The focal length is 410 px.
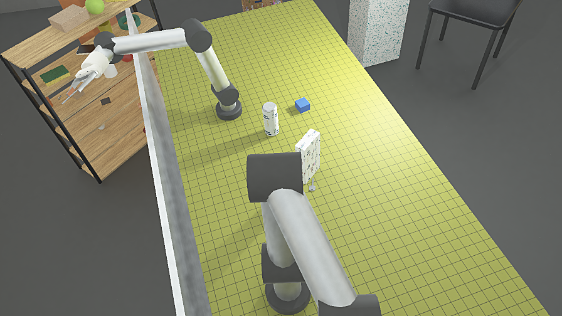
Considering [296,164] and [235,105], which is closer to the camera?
[296,164]

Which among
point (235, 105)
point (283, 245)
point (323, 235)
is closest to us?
point (323, 235)

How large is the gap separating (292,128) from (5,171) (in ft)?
6.170

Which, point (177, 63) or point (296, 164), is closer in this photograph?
point (296, 164)

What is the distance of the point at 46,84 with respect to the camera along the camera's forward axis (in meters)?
1.876

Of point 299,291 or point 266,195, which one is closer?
point 266,195

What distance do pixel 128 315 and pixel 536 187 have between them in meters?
2.091

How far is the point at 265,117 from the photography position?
1491mm

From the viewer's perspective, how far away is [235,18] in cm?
209.1

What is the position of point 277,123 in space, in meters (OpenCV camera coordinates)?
(-0.013, -0.128, 1.526)

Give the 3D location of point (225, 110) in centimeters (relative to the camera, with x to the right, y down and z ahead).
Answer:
(-21.6, -18.5, 161.4)

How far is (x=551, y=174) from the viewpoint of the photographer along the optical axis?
7.143 ft

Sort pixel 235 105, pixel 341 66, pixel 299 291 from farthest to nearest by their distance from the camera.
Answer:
pixel 341 66 > pixel 235 105 > pixel 299 291

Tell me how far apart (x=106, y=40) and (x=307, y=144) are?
2.497 feet

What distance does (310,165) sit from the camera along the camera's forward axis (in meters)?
1.370

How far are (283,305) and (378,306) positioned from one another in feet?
1.489

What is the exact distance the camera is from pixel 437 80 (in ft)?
8.846

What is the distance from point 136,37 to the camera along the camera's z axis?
137.2cm

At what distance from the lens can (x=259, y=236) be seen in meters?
1.298

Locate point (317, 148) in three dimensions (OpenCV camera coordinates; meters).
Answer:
(0.120, -0.032, 1.357)

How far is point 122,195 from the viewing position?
7.456ft

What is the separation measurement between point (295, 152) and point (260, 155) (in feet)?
0.225

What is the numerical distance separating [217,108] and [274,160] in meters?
0.886
